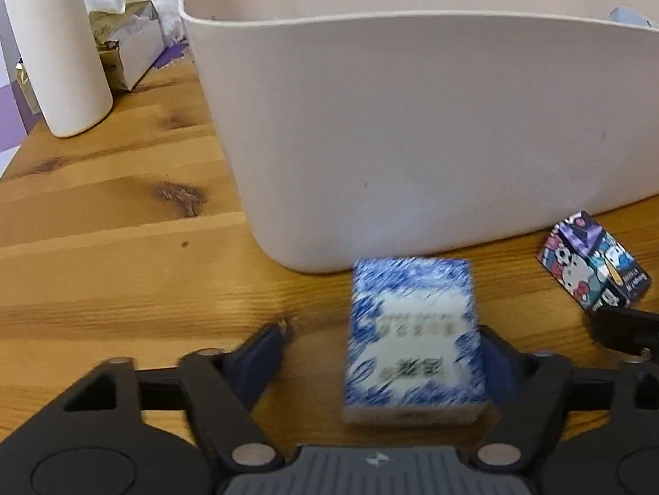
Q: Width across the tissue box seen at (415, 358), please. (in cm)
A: That'd be about 4.3 cm.
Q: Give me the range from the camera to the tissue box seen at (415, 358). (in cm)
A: I'd say 13.1 cm.
